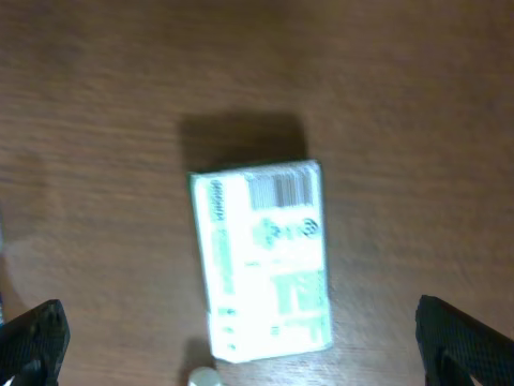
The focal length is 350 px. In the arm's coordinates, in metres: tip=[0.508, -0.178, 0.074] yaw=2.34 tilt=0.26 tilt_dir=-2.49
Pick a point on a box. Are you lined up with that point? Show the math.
Box: at (258, 203)
Spot straight below the gripper: (228, 253)
Offset right in the image ≈ 0.012 m
Offset up in the image ≈ 0.022 m
Image right, in the arm's axes = (cos(yaw), sin(yaw)) = (cos(2.34), sin(2.34)) = (-0.696, 0.718)
Image up, in the arm's axes = (-sin(yaw), cos(yaw)) = (-0.718, -0.696)
Move = offset right × image right + offset up × image up = 0.012 × (-0.696, 0.718) + 0.022 × (-0.718, -0.696) = (-0.024, -0.007) m
Target = tip + move = (0.508, -0.178) + (-0.024, -0.007) = (0.484, -0.185) m
Length of the move = √((-0.024)² + (-0.007)²) = 0.025 m
Lined up (within 0.02 m)? 0.025 ≥ 0.02, so no
